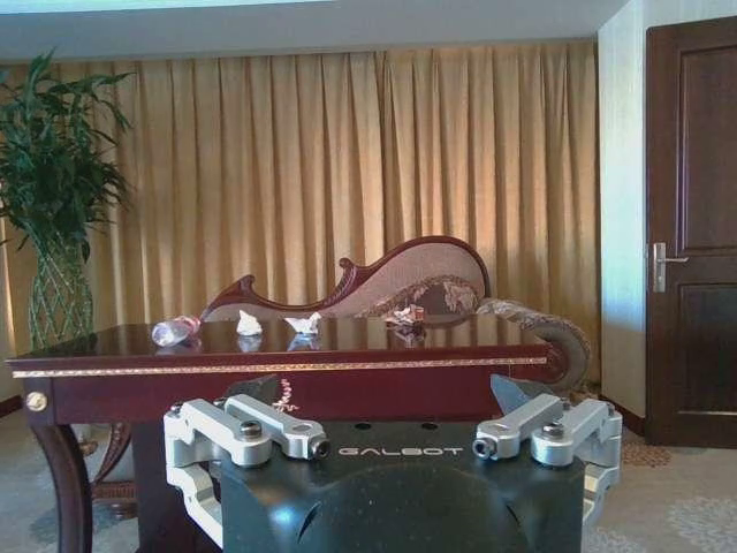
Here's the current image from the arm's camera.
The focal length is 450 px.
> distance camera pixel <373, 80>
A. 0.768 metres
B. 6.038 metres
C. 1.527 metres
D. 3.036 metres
D
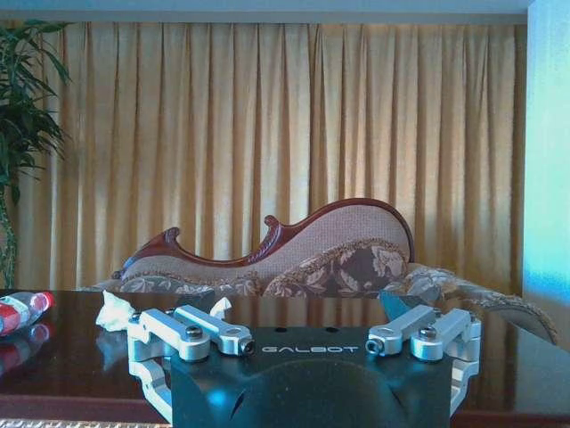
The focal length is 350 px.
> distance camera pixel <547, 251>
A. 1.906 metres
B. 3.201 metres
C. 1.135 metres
A
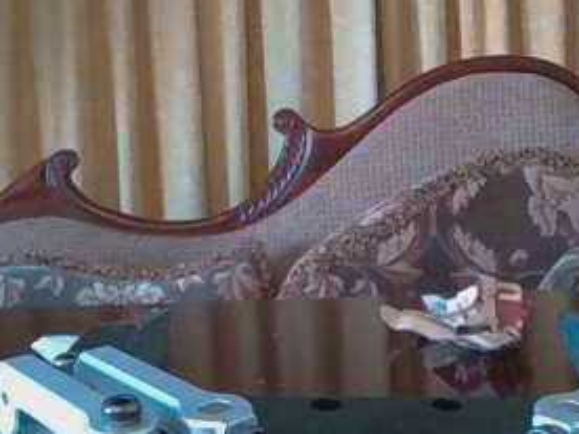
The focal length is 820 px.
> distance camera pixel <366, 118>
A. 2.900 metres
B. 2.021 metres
B
